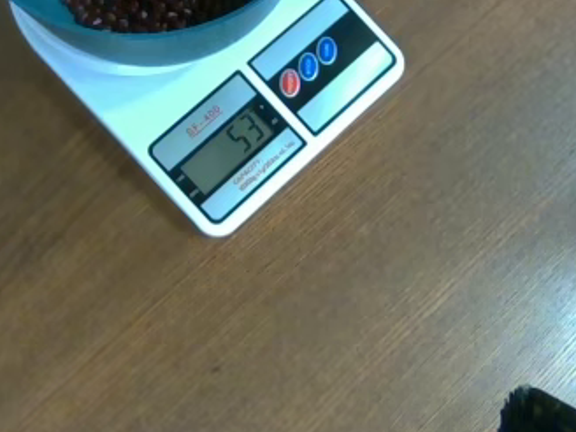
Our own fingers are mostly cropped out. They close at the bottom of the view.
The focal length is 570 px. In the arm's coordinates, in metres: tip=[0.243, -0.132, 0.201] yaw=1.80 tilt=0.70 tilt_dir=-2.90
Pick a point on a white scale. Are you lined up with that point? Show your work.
White scale: pixel (262, 116)
Going straight down, the gripper lands at: (245, 372)
Error right in the picture ≈ 0.007 m
Error up in the picture ≈ 0.137 m
Picture right, in the arm's axes = (cos(yaw), sin(yaw)) = (cos(1.80), sin(1.80)) = (-0.227, 0.974)
Picture up, in the arm's axes = (-sin(yaw), cos(yaw)) = (-0.974, -0.227)
Move = error right * picture right + error up * picture up = 0.007 * (-0.227, 0.974) + 0.137 * (-0.974, -0.227) = (-0.135, -0.024) m
Goal = tip + move = (0.243, -0.132) + (-0.135, -0.024) = (0.108, -0.156) m
Length of the move = sqrt((-0.135)^2 + (-0.024)^2) = 0.137 m
Lined up (within 0.02 m)? 0.137 >= 0.02, so no
